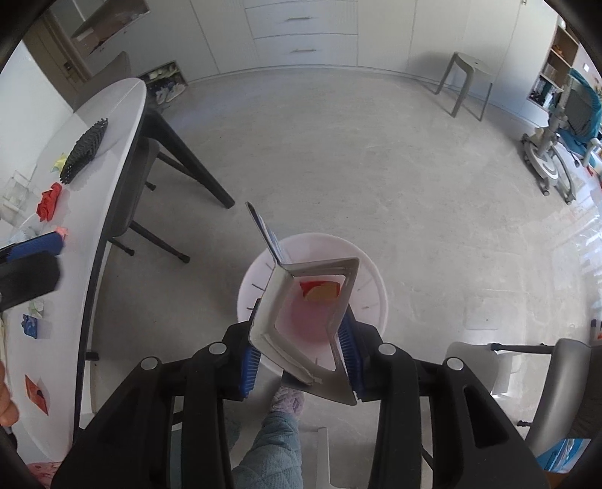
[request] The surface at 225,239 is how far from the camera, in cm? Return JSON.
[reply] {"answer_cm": 104.0}
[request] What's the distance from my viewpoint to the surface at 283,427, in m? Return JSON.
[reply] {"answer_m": 0.575}
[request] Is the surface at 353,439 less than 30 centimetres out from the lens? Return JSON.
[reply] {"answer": false}
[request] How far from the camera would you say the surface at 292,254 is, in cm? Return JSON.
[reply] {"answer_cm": 45.5}
